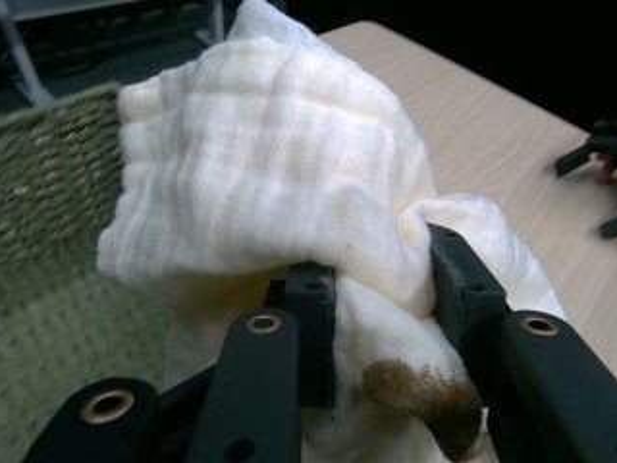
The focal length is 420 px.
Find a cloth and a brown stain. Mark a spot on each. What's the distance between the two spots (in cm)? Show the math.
Cloth: at (278, 172), depth ≈ 9.5 cm
Brown stain: at (442, 400), depth ≈ 7.3 cm
Difference across the image ≈ 5.3 cm
Depth difference = 9.5 − 7.3 = 2.2 cm
Distance = √(difference across the image² + depth difference²) = √(5.3² + 2.2²) = 5.7 cm
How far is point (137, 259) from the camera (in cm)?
10.9
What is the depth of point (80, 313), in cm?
29.5
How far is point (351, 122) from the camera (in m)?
0.101
